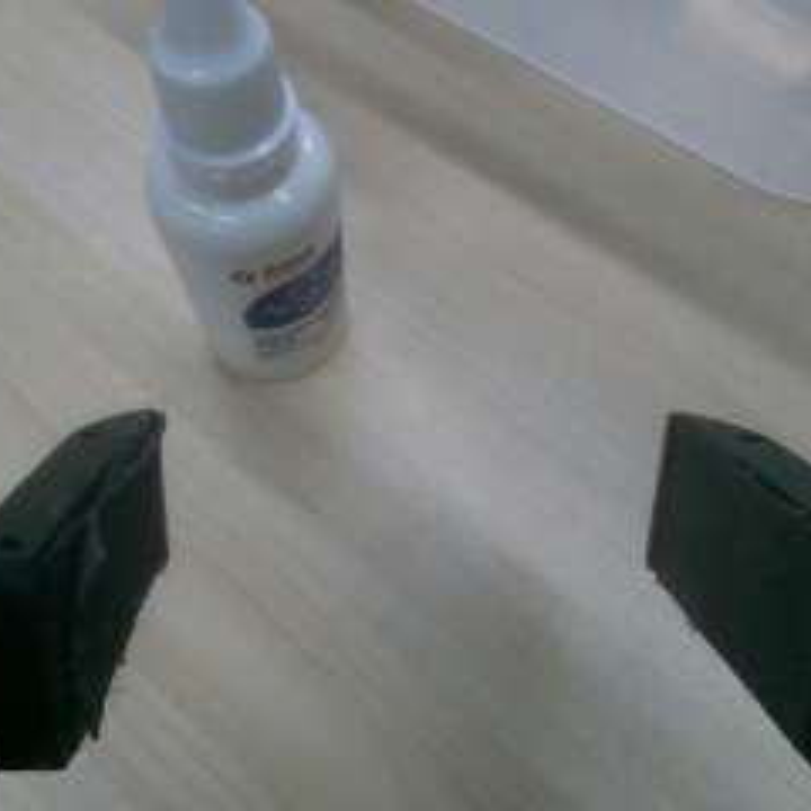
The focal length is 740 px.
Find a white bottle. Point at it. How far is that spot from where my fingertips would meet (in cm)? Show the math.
Where the fingertips would meet: at (398, 448), depth ≈ 11.2 cm
White bottle: at (244, 177), depth ≈ 10.2 cm
Forward = object depth − fingertip depth = 10.2 − 11.2 = -1.0 cm
Right of the fingertips ≈ -2.2 cm
Down from the fingertips ≈ -3.8 cm
Total distance = √(forward² + right² + down²) = √((-1.0)² + (-2.2)² + (-3.8)²) = 4.5 cm
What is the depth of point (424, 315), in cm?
15.7
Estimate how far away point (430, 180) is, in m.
0.17
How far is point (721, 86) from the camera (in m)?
0.18
